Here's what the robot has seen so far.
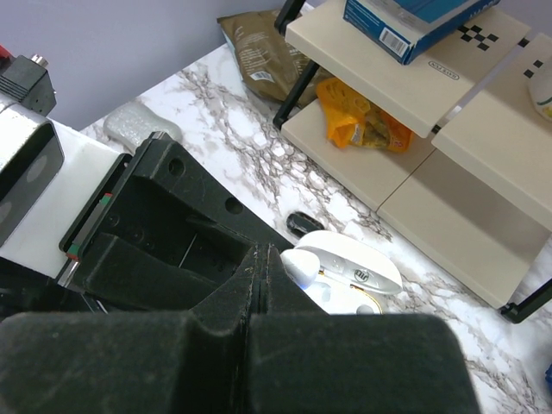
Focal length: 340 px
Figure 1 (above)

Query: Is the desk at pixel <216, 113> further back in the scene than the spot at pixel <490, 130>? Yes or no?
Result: Yes.
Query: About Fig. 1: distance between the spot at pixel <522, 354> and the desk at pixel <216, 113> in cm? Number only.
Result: 65
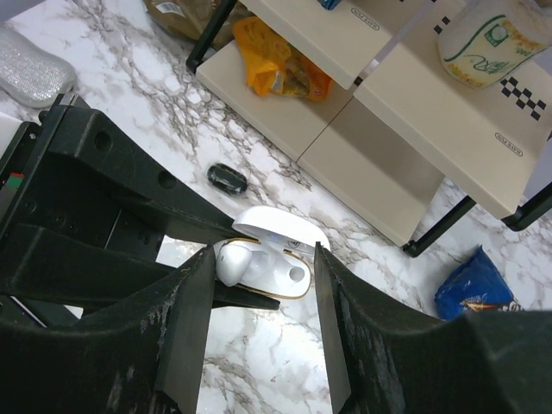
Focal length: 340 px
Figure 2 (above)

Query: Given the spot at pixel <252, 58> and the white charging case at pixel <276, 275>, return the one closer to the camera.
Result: white charging case at pixel <276, 275>
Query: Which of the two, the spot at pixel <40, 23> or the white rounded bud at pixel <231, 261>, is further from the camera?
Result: spot at pixel <40, 23>
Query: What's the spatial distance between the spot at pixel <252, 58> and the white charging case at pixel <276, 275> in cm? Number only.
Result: 46
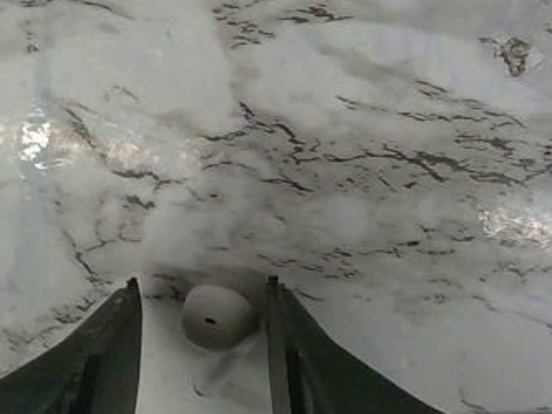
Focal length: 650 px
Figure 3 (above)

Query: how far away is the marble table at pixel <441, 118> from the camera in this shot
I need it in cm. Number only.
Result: 13
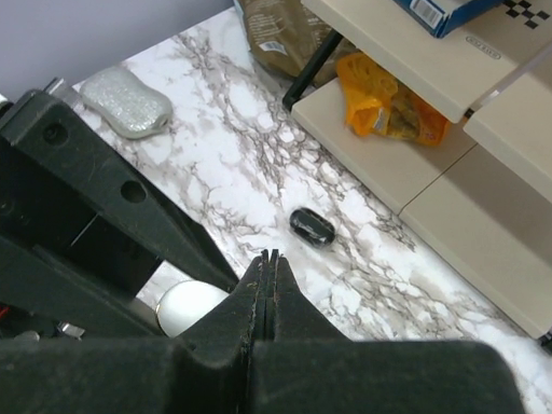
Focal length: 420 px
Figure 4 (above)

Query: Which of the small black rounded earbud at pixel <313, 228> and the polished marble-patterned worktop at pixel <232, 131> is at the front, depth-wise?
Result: small black rounded earbud
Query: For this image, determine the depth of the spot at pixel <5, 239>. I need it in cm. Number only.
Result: 14
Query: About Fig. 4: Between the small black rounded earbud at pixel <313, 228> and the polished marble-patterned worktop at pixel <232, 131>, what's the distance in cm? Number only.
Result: 21
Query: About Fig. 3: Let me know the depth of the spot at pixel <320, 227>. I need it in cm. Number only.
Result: 14
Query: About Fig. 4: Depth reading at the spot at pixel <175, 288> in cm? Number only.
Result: 16
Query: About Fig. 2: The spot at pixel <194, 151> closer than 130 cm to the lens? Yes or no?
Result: Yes.
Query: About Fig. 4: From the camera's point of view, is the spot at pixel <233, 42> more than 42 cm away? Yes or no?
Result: Yes.
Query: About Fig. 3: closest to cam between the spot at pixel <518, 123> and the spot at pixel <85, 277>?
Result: spot at pixel <518, 123>
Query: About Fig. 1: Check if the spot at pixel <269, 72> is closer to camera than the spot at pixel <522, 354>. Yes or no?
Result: No.
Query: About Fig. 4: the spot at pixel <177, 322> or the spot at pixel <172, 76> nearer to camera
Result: spot at pixel <177, 322>
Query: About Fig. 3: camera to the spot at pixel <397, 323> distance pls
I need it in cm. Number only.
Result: 15
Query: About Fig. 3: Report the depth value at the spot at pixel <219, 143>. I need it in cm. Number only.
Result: 14
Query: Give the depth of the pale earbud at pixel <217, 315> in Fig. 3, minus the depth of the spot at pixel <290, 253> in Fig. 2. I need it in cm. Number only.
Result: -3
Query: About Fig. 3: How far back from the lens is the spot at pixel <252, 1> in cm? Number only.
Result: 13
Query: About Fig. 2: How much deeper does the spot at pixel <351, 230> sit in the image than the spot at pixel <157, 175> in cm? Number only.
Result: 43
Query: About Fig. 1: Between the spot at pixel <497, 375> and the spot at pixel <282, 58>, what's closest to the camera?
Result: spot at pixel <497, 375>
